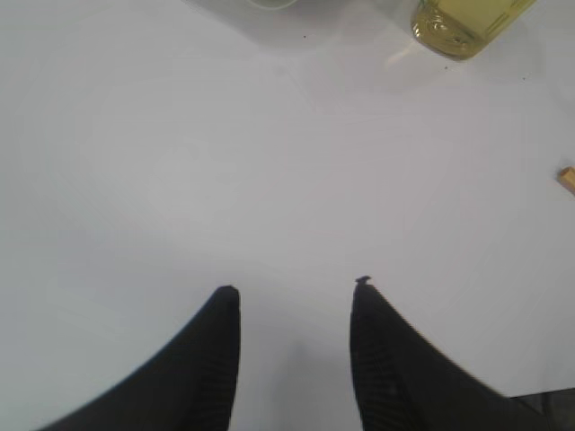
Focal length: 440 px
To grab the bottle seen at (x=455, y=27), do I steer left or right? right
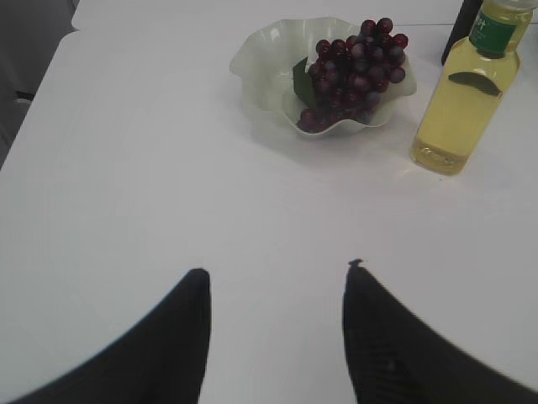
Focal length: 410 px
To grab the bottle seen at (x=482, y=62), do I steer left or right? right
